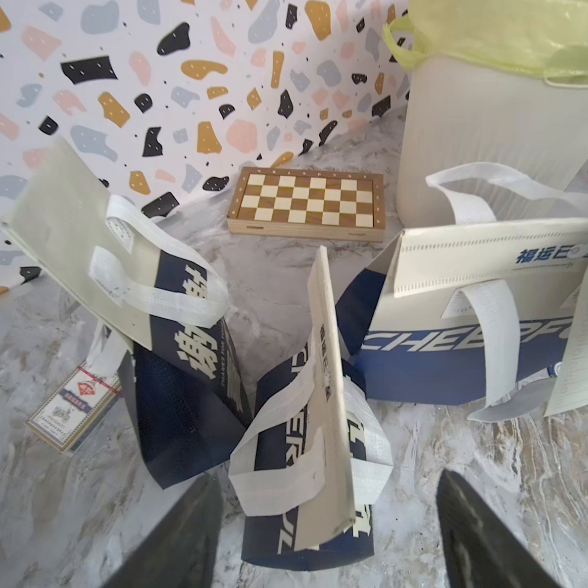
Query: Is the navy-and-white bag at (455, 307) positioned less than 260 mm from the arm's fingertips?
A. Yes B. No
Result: A
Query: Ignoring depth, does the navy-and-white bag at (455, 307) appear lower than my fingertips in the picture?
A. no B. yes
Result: A
